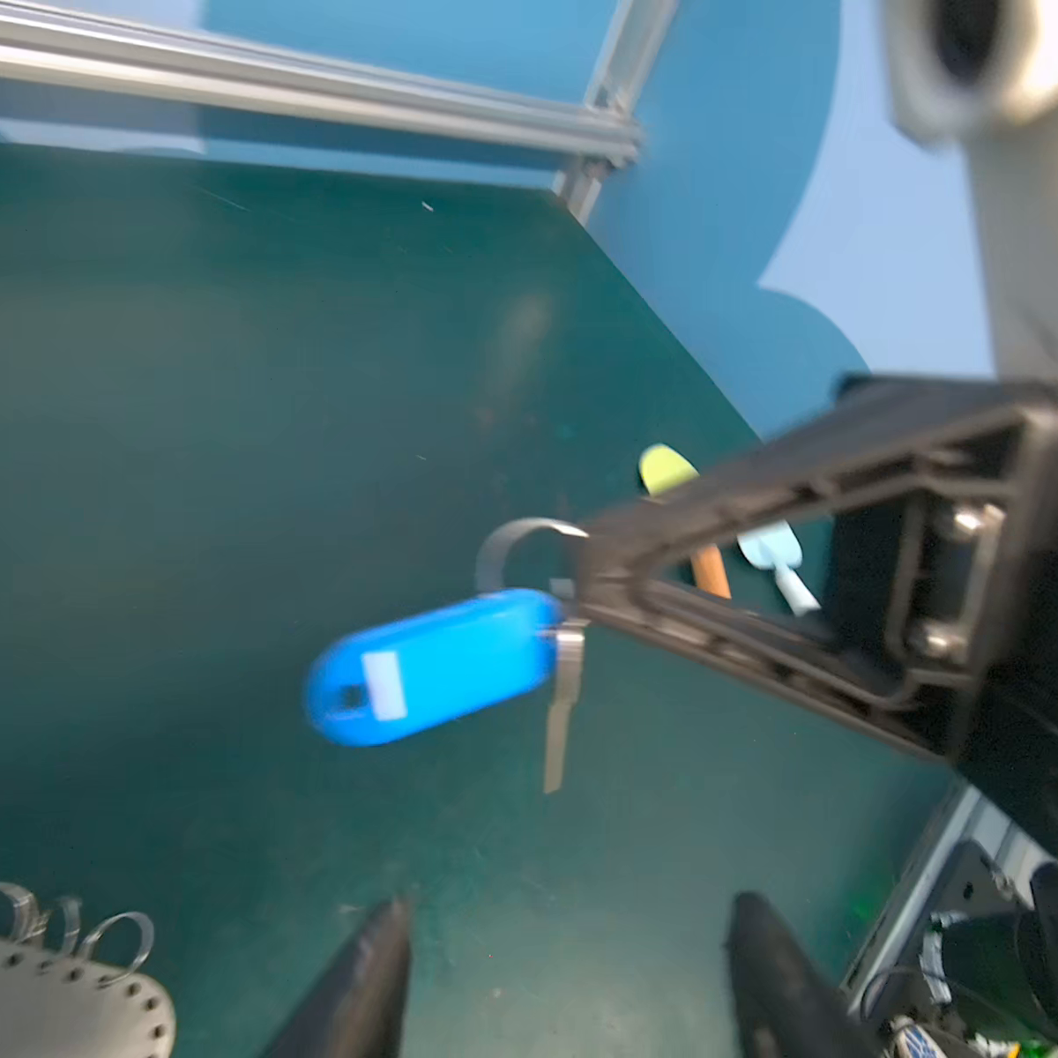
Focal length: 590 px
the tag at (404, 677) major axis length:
45 mm.
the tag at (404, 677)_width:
19 mm.
